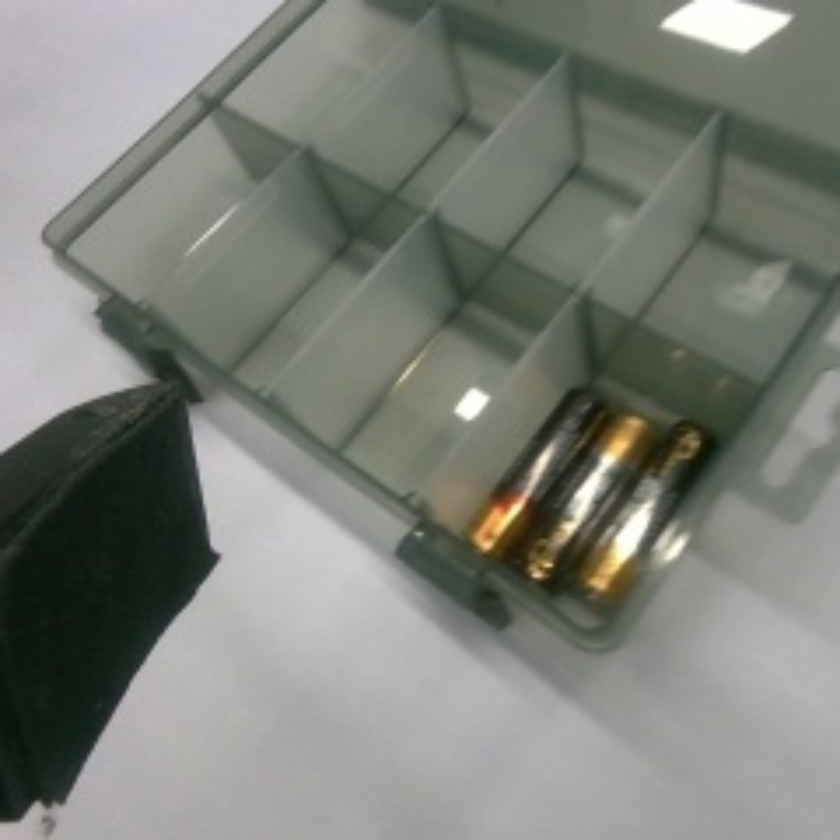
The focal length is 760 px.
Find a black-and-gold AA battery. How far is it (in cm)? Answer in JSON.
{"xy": [631, 526], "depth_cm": 18.4}
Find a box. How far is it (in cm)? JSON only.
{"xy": [477, 204], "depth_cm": 21.1}
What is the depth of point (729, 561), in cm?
18.8
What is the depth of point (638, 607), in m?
0.15
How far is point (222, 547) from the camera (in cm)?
21.1
